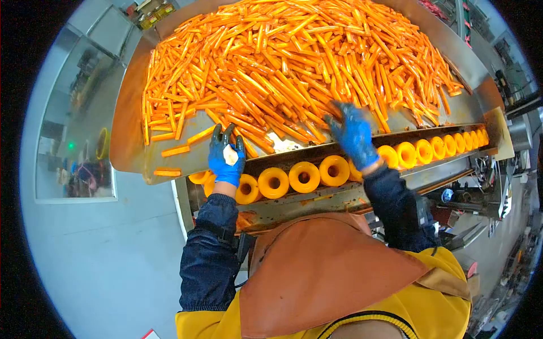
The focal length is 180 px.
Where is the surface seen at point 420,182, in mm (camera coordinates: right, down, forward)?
(639, 45, 648)

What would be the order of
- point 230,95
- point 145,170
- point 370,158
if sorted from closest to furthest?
point 370,158 → point 230,95 → point 145,170

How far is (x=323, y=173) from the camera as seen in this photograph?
1.561 ft

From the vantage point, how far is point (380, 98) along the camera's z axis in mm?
429

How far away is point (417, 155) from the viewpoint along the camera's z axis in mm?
456

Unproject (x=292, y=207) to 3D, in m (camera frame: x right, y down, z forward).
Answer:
(0.026, 0.136, 0.698)

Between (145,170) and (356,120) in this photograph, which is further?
(145,170)

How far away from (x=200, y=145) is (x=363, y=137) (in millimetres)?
447

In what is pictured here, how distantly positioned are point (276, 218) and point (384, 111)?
0.535 metres

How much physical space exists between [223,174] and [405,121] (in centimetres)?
56.9

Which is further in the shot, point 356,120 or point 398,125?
point 398,125

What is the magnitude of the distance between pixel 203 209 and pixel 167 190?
203.2cm

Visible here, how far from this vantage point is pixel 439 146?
451mm

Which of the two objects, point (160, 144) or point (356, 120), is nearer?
point (356, 120)

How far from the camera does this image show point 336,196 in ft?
2.109

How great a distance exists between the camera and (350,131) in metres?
0.340

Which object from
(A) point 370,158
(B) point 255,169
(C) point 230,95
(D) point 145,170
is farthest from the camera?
(B) point 255,169

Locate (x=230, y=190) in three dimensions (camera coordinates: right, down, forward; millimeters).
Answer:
(-134, 40, 400)

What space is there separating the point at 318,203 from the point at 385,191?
357mm

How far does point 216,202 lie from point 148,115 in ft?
1.634

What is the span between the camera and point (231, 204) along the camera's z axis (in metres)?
0.370

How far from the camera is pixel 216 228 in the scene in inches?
12.48

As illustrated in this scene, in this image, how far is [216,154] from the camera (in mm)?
406
